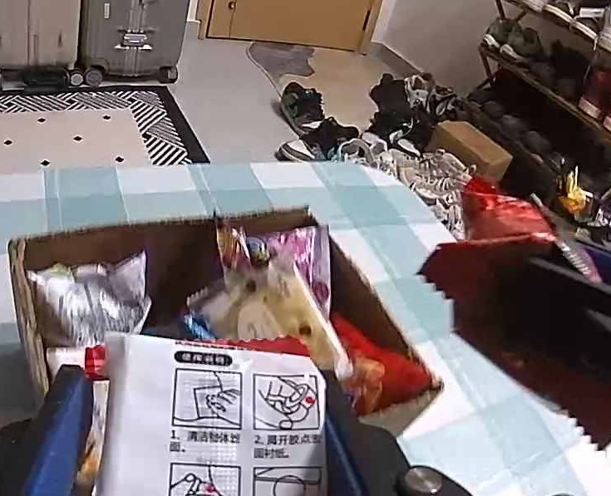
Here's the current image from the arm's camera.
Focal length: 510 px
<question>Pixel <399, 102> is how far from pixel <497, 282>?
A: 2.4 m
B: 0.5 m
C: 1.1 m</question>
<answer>A</answer>
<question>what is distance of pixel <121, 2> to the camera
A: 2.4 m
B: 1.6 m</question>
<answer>B</answer>
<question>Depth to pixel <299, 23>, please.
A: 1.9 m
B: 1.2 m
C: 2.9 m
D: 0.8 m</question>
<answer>C</answer>
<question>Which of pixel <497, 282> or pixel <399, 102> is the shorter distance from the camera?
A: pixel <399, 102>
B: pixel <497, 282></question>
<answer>B</answer>
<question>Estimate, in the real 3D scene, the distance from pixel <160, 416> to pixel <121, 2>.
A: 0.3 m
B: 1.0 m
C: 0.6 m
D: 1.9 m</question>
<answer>D</answer>
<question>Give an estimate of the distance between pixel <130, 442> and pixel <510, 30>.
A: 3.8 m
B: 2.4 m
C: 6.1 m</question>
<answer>B</answer>
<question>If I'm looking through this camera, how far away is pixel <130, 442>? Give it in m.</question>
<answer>0.1 m</answer>
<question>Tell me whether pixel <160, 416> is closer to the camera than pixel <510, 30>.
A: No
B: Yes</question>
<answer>B</answer>
